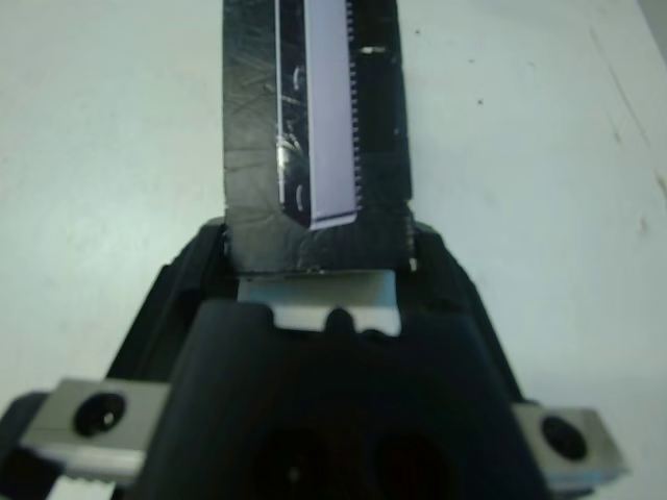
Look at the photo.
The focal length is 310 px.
Query: I'm trying to figure out if pixel (632, 43) or pixel (493, 427) is closer to the camera. Which?
Result: pixel (493, 427)
Query: How distant is pixel (632, 43) from pixel (493, 427)? (Unit: cm)
Result: 26.6
Query: Which is at a greater distance from the camera, pixel (356, 197) or pixel (511, 288)?
Result: pixel (511, 288)
Query: Depth of pixel (389, 75) from the viewer? (Unit: cm)
Result: 9.5
Query: Compare the depth of pixel (38, 167) and pixel (614, 347); which is closer to the camera?
Result: pixel (38, 167)
